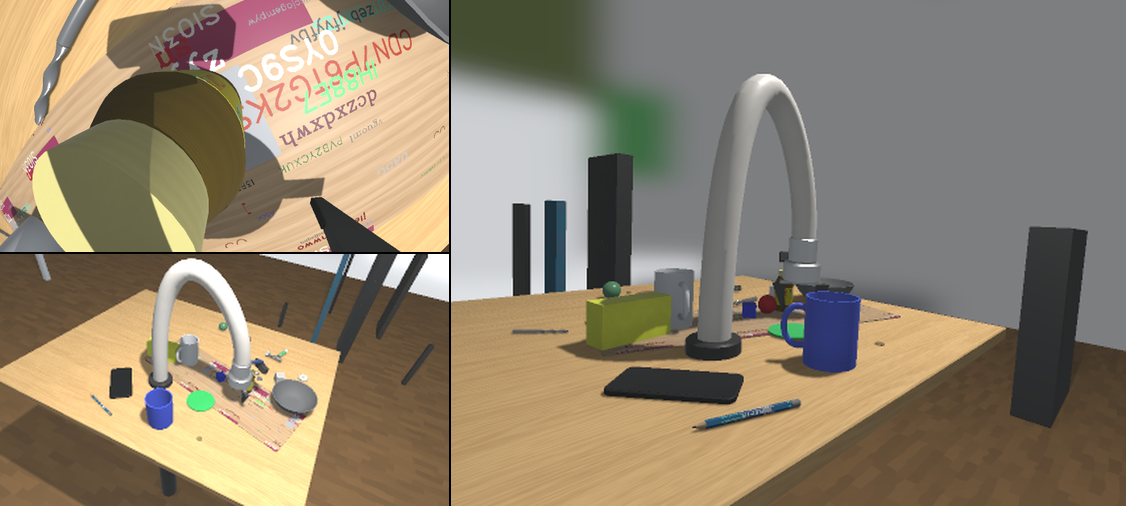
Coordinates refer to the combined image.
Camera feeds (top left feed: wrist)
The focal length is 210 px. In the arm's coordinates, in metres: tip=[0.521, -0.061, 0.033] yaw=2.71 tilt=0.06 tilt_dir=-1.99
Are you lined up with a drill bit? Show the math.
Drill bit: pixel (63, 46)
Where the gripper would land: (255, 192)
Gap right in the image ≈ -0.122 m
Gap up in the image ≈ 0.101 m
Image right, in the arm's axes = (cos(yaw), sin(yaw)) = (cos(2.71), sin(2.71)) = (-0.908, 0.418)
Image up, in the arm's axes = (-sin(yaw), cos(yaw)) = (-0.418, -0.908)
Move = gap right * image right + gap up * image up = -0.122 * (-0.908, 0.418) + 0.101 * (-0.418, -0.908) = (0.069, -0.143) m
Target = tip + move = (0.521, -0.061) + (0.069, -0.143) = (0.590, -0.204) m
Distance to move = sqrt(0.069^2 + (-0.143)^2) = 0.159 m
Lined up (within 0.02 m)? 0.159 >= 0.02, so no
